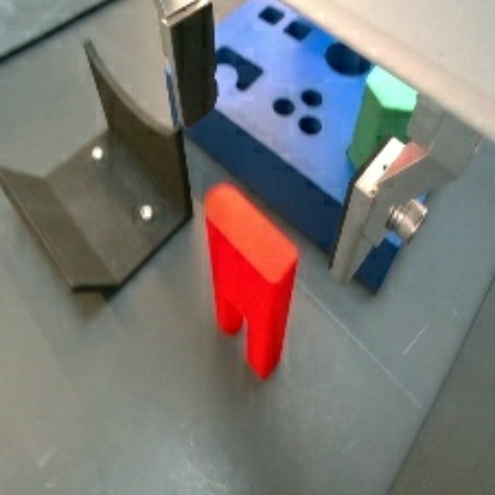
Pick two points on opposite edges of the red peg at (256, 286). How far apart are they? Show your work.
Actual span ~ 10.4 cm
Edge pixels: (247, 201), (266, 378)
Span in the image = sqrt((266 - 247)**2 + (378 - 201)**2) = 178 px
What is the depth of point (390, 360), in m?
0.243
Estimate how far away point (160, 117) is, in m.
0.353
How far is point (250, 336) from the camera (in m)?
0.209
